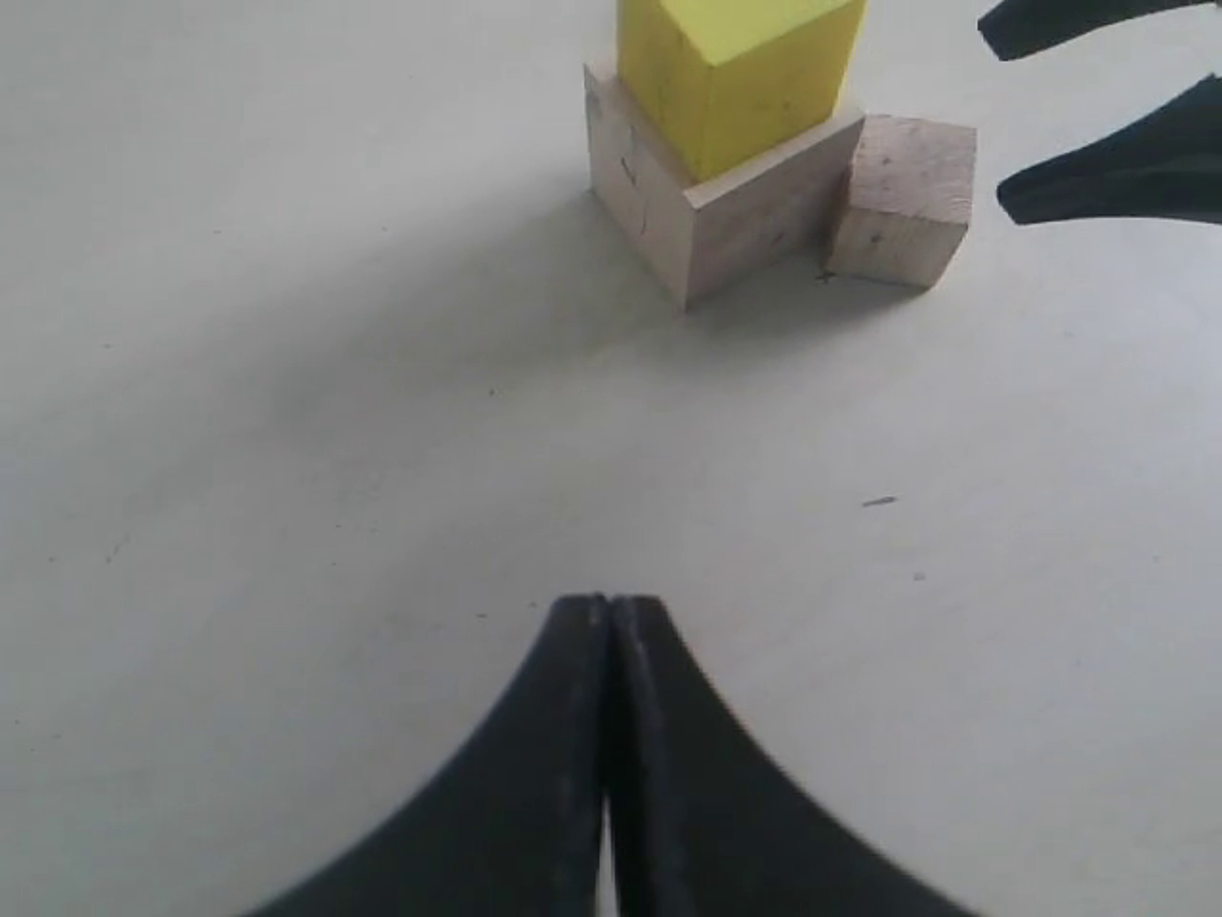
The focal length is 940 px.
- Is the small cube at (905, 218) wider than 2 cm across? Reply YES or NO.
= YES
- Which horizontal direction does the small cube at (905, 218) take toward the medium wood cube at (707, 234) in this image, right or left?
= left
